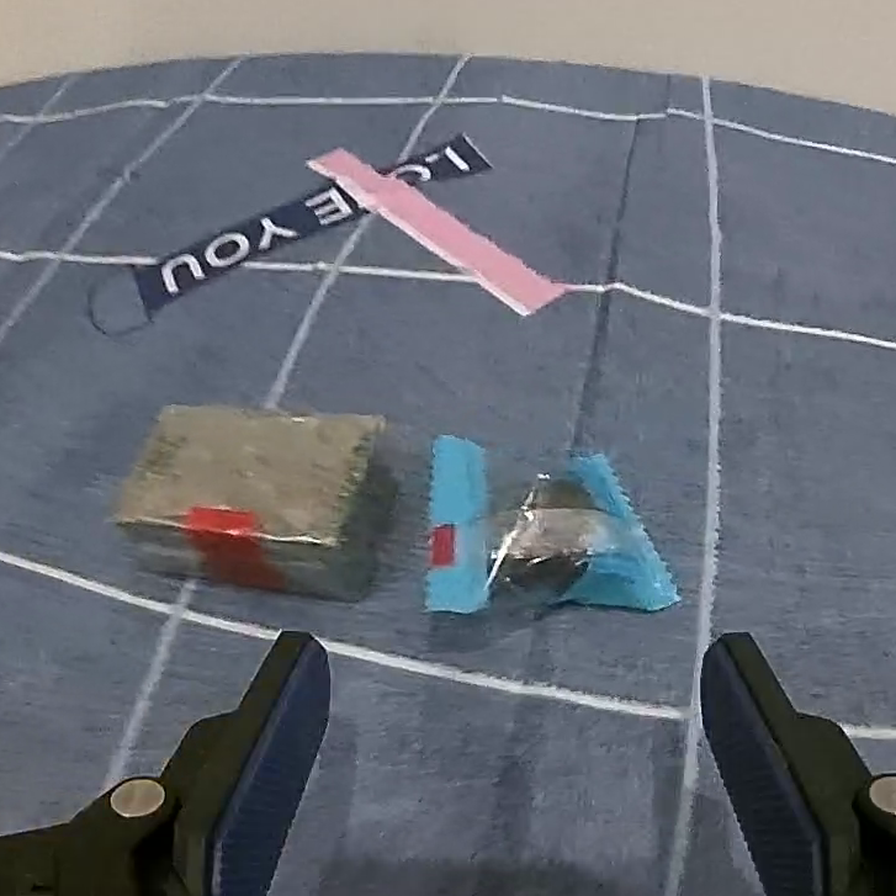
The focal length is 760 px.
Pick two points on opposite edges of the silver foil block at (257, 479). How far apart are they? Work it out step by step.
True size ≈ 4.2 cm
Opposite edges: (241, 587), (268, 410)
Size in the image = sqrt((268 - 241)^2 + (587 - 410)^2) = 179 px
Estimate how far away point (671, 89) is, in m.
0.320
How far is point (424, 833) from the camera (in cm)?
14.2
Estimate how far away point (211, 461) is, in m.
0.167
